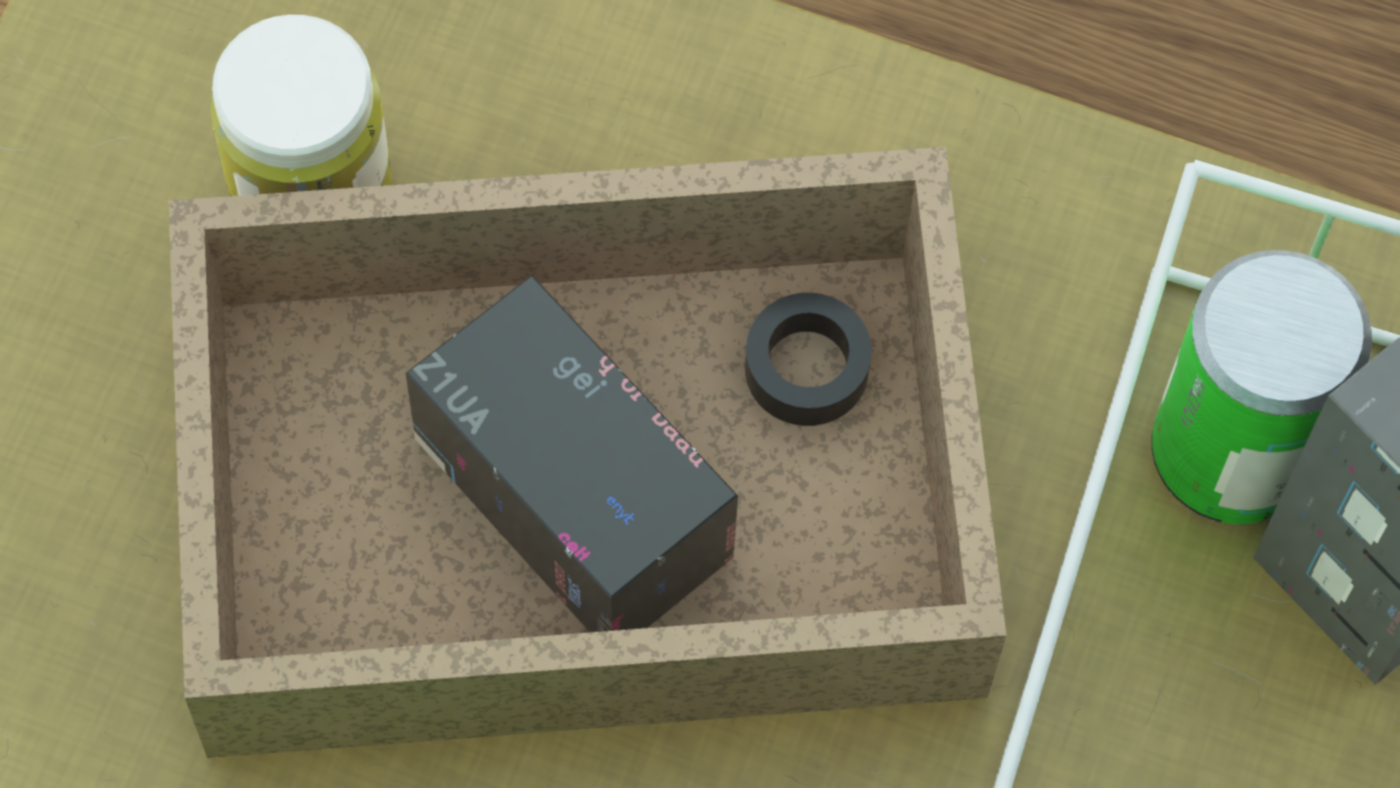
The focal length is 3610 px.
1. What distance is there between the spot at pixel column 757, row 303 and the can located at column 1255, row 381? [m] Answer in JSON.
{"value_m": 0.23}
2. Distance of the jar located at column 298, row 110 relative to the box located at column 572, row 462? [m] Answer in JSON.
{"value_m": 0.17}
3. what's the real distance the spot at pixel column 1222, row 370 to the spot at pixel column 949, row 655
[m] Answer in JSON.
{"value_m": 0.15}
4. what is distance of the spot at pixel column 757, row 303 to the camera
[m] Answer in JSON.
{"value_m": 1.45}
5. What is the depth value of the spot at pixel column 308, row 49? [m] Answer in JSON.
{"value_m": 1.39}
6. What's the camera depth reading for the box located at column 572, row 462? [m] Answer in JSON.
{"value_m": 1.35}
